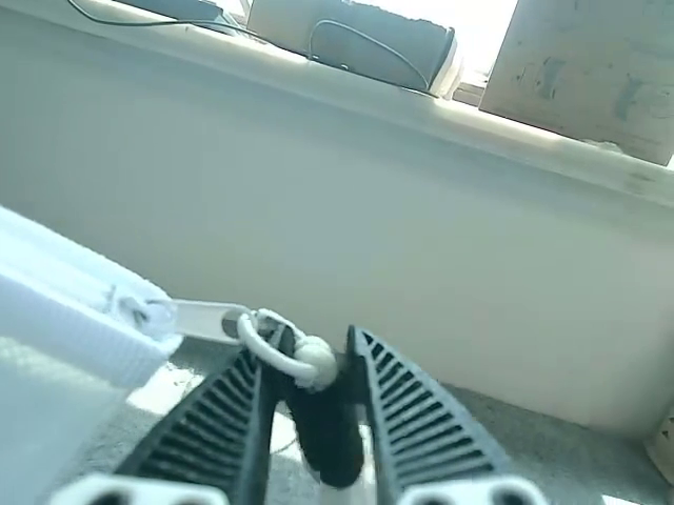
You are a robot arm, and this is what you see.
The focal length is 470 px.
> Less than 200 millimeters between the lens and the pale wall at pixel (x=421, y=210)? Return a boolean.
False
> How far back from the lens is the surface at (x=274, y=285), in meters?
0.520 meters
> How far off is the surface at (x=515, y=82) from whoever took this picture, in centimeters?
52.5 centimeters
